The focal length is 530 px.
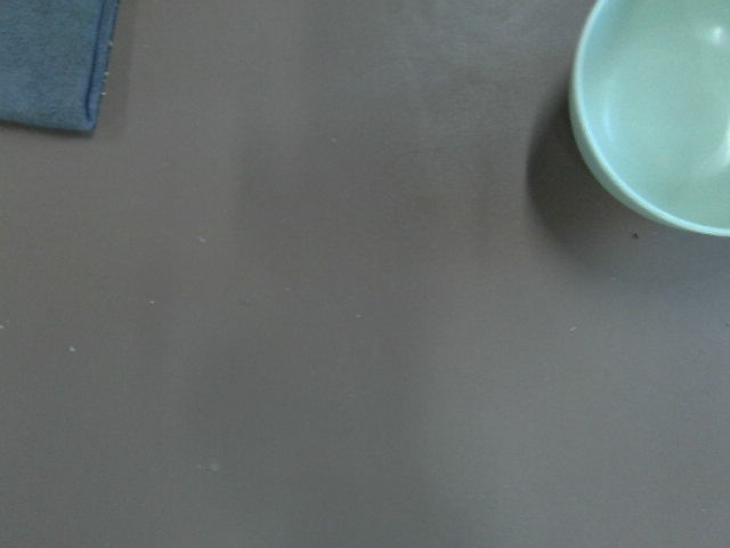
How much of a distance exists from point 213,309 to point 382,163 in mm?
125

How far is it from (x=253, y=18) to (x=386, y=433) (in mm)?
244

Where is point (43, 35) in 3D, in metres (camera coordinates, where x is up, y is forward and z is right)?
(0.136, 0.301, -0.185)

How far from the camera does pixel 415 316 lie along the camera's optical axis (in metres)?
0.29

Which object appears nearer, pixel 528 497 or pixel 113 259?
pixel 528 497

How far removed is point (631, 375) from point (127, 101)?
31.9cm

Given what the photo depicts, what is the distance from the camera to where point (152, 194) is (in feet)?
0.99

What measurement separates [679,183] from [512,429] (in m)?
0.15

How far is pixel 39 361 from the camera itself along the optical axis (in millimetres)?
306

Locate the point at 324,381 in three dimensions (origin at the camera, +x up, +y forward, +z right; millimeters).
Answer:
(-61, 292, -23)

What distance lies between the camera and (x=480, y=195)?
0.29 meters

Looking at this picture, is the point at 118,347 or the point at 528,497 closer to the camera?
the point at 528,497

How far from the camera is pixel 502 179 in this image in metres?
0.29

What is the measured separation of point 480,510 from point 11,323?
28.8 centimetres

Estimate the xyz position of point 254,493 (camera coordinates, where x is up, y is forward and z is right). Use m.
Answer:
(-0.123, 0.294, -0.062)

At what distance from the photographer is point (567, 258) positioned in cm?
28.2

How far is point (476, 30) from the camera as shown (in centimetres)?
28.8

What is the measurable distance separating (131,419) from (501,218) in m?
0.24

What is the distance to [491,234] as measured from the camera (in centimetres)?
28.6

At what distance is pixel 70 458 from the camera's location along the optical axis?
0.30 metres
